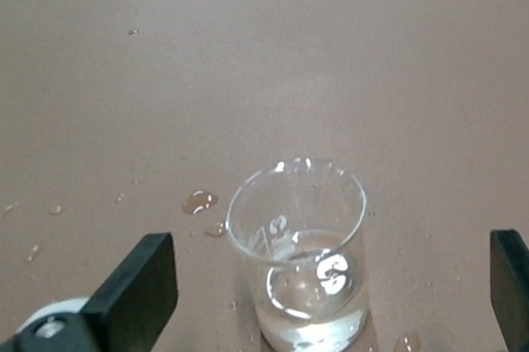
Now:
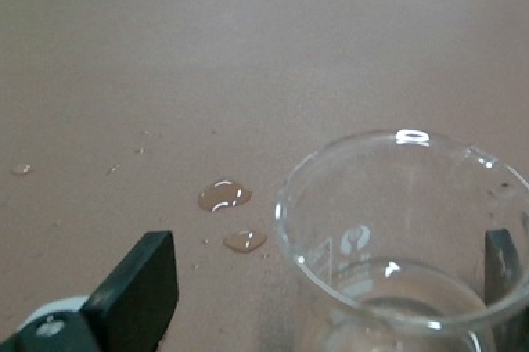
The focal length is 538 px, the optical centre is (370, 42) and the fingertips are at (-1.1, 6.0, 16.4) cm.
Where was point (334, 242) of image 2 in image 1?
[265, 229]
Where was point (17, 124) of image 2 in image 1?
[39, 177]
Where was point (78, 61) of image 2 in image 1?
[69, 119]
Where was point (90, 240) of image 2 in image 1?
[117, 247]
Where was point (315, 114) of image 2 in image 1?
[256, 130]
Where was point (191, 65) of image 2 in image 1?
[157, 107]
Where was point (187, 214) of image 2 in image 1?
[177, 218]
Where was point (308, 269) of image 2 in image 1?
[248, 250]
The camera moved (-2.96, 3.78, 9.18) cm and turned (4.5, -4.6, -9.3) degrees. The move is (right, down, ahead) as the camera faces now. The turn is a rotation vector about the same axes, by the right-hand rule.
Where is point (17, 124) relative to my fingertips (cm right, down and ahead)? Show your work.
In image 1: (39, 177)
Lens distortion: small
Without the rotation = (39, 177) rotated by (-4.5, 4.6, 9.3) degrees = (70, 164)
Disparity in x = 70 − 17 = 53 px
Pixels from centre = 70 − 370 = -300 px
Depth = (focal length × move right − pixels from centre × move ahead) / disparity = (538 × (-2.96) − (-300) × 9.18) / 53 = (-1592.48 − (-2754)) / 53 = 1161.52 / 53 = 21.9 cm
Right of the camera ≈ -14.6 cm
Down from the camera ≈ 3.4 cm
Offset = (right, down, depth) − fingertips = (-14.6, 3.4, 21.9) − (-1.1, 6.0, 16.4) = (-13.5, -2.6, 5.5) cm
Between the fingers? no
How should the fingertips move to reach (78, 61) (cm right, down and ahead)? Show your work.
In image 1: (69, 119)
Lens distortion: small
Without the rotation = (69, 119) rotated by (-4.5, 4.6, 9.3) degrees = (109, 113)
Disparity in y = 113 − 61 = 52 px
Pixels from centre = 113 − 42 = 71 px
Depth = (focal length × move down − pixels from centre × move ahead) / disparity = (538 × 3.78 − 71 × 9.18) / 52 = (2033.64 − 651.78) / 52 = 1381.86 / 52 = 26.6 cm
Right of the camera = (x − centre x) × depth / focal length = (78 − 370) × 26.6 / 538 = -14.4 cm
Down from the camera = (y − centre y) × depth / focal length = (61 − 42) × 26.6 / 538 = 0.9 cm
Offset = (right, down, depth) − fingertips = (-14.4, 0.9, 26.6) − (-1.1, 6.0, 16.4) = (-13.3, -5.1, 10.2) cm
Between the fingers? no
